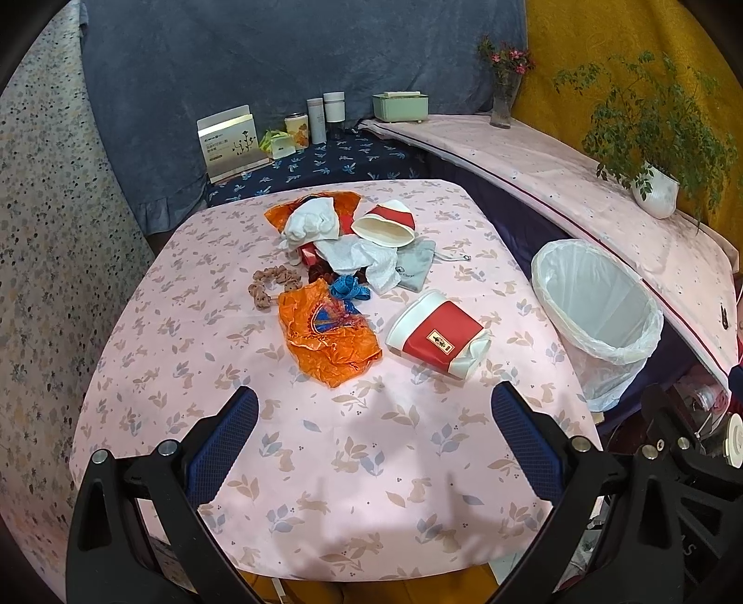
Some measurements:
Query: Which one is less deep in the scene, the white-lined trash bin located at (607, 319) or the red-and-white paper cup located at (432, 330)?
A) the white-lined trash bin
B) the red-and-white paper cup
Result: B) the red-and-white paper cup
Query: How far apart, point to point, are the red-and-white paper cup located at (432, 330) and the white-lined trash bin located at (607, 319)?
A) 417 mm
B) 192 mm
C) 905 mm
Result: A) 417 mm
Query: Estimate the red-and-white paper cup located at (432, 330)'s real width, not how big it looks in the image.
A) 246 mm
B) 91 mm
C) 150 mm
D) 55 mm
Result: B) 91 mm
